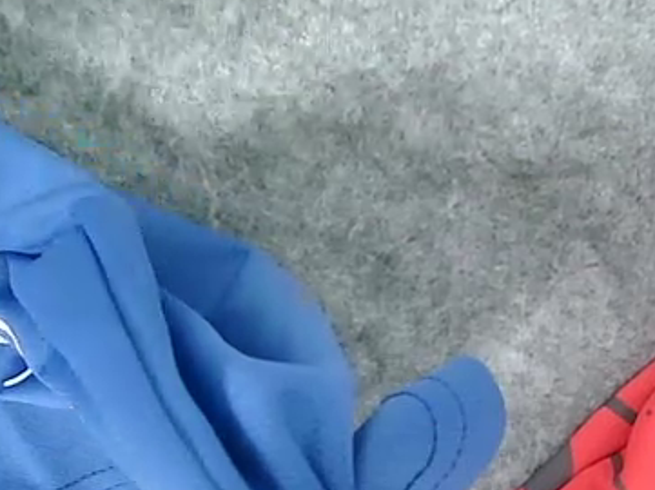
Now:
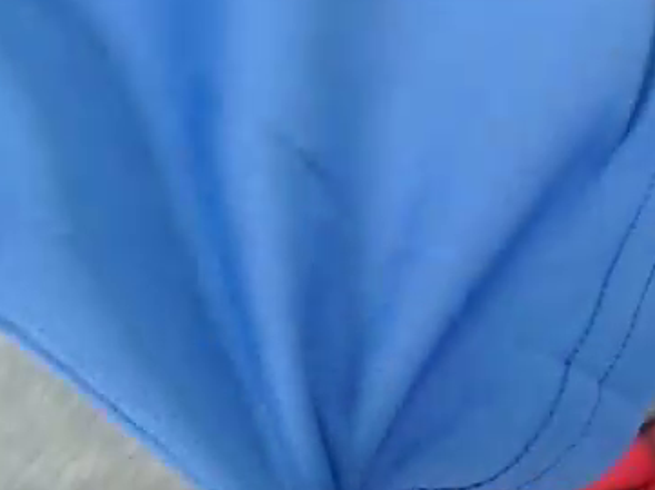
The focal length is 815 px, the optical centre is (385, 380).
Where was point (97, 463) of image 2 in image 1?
out of view
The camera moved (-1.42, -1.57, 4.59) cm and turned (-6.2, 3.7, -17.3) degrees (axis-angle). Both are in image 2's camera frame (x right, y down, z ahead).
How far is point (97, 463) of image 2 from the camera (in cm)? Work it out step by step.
In image 1: out of view, so can't triangulate
Estimated depth: about 20.6 cm
